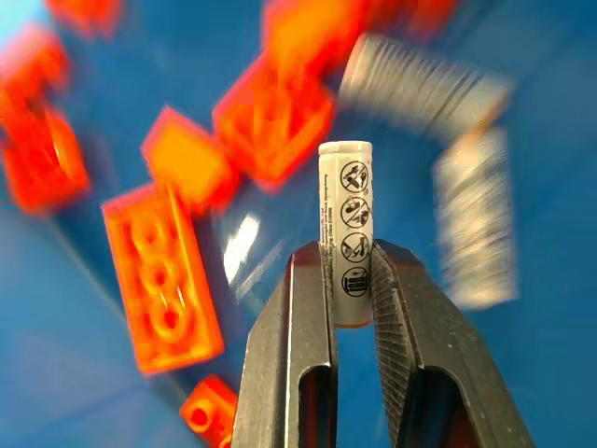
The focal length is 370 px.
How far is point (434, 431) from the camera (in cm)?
6.3
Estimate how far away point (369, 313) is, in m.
0.095
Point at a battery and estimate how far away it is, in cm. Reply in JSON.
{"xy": [345, 161], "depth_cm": 9.3}
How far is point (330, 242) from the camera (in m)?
0.094
